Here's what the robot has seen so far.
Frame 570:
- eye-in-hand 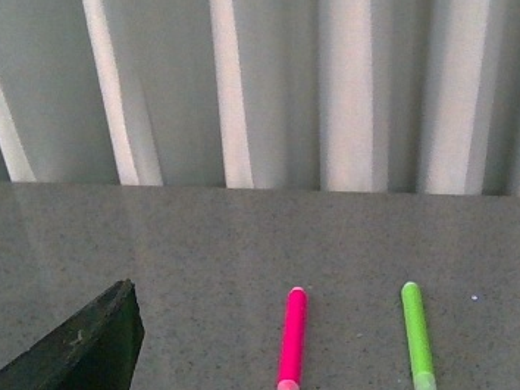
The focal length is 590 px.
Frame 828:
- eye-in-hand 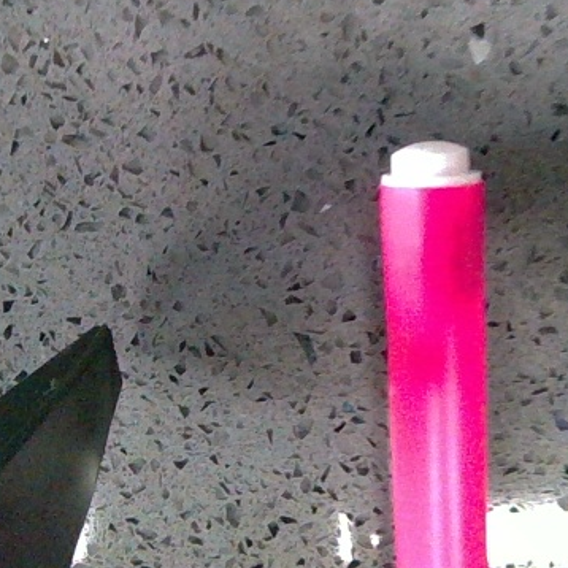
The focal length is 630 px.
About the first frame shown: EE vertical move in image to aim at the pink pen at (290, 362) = down
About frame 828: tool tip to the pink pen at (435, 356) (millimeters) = 13
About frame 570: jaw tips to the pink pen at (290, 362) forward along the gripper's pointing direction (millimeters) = 219
